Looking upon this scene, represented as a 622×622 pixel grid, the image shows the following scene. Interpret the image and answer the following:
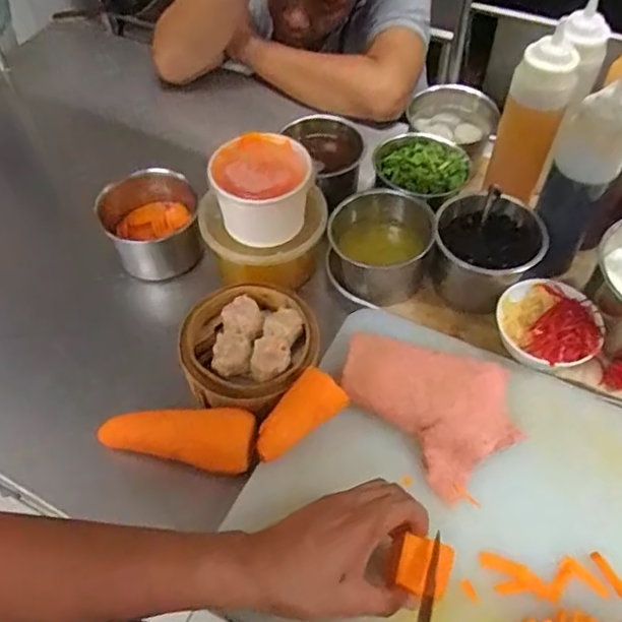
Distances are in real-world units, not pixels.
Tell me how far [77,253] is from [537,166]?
888 mm

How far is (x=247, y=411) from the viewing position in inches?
22.65

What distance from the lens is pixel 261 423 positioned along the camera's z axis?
0.568m

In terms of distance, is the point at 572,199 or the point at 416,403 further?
the point at 572,199

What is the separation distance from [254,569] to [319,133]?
55.2 centimetres

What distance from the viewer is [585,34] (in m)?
0.650

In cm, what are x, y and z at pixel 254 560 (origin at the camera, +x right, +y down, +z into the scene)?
(-4.1, 18.0, 42.3)

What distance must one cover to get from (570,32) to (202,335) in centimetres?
52.3

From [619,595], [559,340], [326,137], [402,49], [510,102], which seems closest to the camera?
[619,595]

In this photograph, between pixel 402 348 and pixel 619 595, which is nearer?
pixel 619 595

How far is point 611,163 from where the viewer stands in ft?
1.972

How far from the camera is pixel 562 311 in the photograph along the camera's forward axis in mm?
644

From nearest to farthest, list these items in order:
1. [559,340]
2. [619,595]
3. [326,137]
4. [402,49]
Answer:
1. [619,595]
2. [559,340]
3. [326,137]
4. [402,49]

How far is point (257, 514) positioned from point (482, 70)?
78.05 inches

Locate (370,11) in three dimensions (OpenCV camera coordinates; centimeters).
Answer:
(10.5, -52.8, 103.5)

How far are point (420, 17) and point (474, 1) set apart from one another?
0.728m

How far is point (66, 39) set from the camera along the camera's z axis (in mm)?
1036

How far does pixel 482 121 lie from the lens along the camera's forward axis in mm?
826

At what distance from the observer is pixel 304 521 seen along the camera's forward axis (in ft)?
1.477

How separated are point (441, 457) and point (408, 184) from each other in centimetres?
33.7

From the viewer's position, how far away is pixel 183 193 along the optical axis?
0.732 m

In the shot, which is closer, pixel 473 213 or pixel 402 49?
pixel 473 213

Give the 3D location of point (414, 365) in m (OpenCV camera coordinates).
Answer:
(0.105, 0.056, 0.599)
